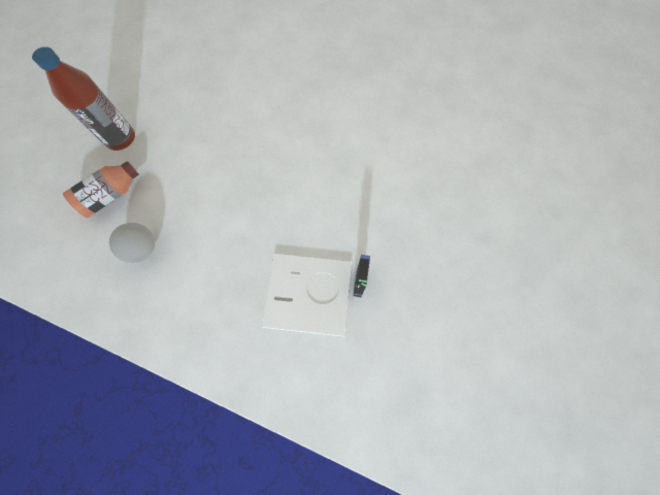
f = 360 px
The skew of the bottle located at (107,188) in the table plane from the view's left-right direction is 40 degrees.
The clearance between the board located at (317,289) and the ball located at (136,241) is 20 cm.
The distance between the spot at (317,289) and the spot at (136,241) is 30 cm.
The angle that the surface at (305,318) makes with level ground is 0 degrees.
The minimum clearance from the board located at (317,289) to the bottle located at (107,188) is 29 cm.
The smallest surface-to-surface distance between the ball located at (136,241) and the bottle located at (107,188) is 7 cm.
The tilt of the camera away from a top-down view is 18 degrees.
